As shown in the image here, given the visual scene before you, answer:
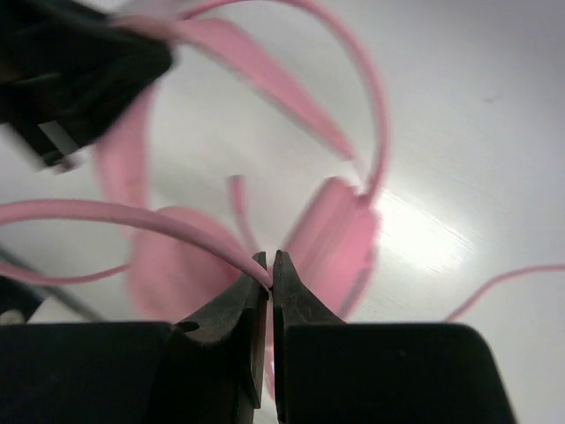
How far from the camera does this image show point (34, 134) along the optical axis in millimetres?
154

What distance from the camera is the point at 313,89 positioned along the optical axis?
465 millimetres

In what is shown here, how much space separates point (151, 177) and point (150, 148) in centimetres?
3.8

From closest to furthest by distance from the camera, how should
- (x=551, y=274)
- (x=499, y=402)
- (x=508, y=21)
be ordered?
(x=499, y=402) < (x=551, y=274) < (x=508, y=21)

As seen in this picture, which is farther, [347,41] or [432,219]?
[347,41]

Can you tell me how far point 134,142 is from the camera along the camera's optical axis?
0.216 meters

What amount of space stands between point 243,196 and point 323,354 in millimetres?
421

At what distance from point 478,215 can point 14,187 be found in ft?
1.978

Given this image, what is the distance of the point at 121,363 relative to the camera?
3.1 cm

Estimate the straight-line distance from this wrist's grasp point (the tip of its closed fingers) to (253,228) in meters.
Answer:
0.295

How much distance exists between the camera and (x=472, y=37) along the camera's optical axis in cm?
47.4

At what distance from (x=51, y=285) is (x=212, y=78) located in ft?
1.109

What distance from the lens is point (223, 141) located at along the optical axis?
457 millimetres

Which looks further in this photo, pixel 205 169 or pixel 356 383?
pixel 205 169

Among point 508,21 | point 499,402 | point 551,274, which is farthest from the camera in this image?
point 508,21

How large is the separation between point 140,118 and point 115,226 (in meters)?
0.272

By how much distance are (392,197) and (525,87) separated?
0.241m

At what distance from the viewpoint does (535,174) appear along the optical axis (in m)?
0.449

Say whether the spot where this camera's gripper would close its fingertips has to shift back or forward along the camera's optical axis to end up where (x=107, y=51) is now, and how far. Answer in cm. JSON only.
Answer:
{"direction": "forward", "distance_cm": 2.2}

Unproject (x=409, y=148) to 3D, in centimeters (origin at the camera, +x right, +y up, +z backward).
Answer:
(16.3, 8.6, -45.4)

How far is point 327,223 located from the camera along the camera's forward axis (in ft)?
0.662

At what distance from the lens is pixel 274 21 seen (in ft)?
1.570

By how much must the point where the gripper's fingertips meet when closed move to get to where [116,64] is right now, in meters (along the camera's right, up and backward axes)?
(-0.082, 0.098, -0.031)

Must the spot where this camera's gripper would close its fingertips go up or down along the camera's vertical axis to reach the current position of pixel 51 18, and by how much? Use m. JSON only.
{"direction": "up", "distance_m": 0.100}

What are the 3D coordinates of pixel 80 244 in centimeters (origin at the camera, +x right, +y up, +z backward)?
(-25.9, -3.8, -44.1)

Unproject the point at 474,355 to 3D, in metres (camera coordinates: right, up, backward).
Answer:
(0.018, -0.013, -0.032)

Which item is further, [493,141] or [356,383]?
[493,141]
